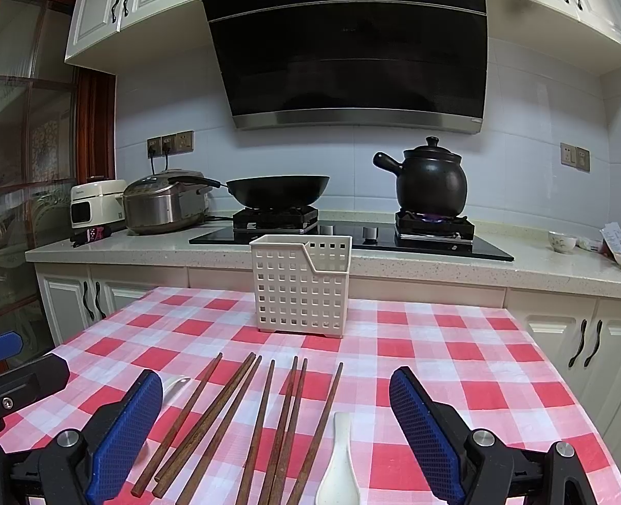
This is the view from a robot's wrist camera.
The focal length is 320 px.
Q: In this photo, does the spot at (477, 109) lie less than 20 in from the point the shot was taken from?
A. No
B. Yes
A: A
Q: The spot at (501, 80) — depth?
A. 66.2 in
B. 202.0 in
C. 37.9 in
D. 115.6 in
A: C
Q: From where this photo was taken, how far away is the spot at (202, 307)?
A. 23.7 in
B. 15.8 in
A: A
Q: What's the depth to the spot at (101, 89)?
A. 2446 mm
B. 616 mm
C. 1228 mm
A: C
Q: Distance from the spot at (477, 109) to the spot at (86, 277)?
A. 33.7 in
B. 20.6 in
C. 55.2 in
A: C
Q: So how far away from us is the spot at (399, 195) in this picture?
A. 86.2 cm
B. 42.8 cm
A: A
